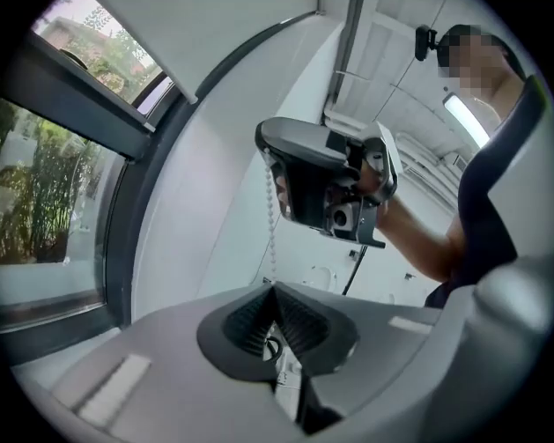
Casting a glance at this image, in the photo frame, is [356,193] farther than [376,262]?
No

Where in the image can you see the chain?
(272,233)

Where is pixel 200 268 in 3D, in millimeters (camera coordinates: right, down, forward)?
(-146, 90, 226)

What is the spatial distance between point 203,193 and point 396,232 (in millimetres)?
323

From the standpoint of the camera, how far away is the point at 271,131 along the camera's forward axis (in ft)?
0.29

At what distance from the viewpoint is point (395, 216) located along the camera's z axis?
13.8 cm

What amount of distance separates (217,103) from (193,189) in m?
0.23

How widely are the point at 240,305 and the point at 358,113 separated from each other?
2.35 metres

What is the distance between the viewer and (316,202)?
0.15 meters

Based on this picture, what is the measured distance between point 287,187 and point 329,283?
1583mm

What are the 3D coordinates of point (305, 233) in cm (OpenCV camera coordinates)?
(34.6, 15.2, 160.9)

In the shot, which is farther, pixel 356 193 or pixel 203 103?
pixel 203 103

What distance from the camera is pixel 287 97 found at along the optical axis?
0.757ft

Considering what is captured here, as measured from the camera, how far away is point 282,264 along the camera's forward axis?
1.54 metres

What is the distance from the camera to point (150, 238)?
246 mm

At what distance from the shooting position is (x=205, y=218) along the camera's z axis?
23.0cm

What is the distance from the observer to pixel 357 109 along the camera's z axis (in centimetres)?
133.2

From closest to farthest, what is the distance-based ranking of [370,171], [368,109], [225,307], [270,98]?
[225,307] < [370,171] < [270,98] < [368,109]
